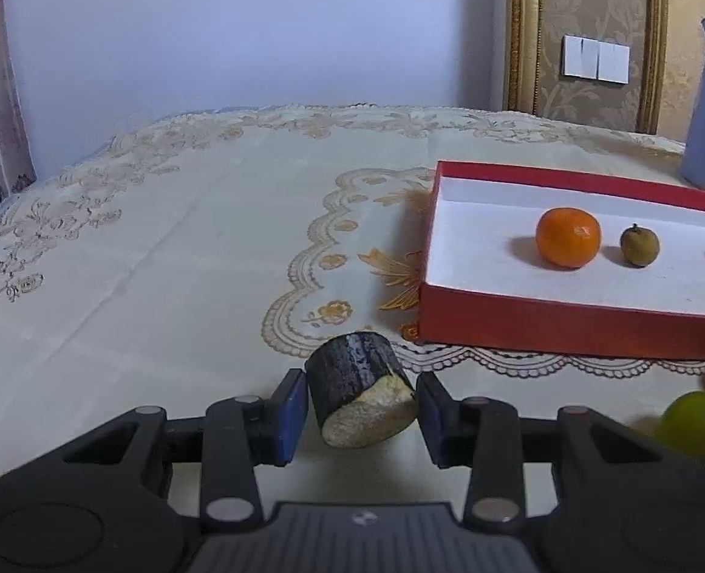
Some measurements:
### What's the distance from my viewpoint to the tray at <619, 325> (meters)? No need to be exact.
0.19 meters

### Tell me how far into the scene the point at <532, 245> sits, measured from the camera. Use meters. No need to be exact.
0.30 meters

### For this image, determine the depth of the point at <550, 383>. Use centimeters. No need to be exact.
20 centimeters

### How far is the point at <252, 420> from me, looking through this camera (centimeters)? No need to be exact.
10 centimeters

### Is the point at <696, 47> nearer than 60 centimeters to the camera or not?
no

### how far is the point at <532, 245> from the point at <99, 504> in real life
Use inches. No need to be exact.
12 inches

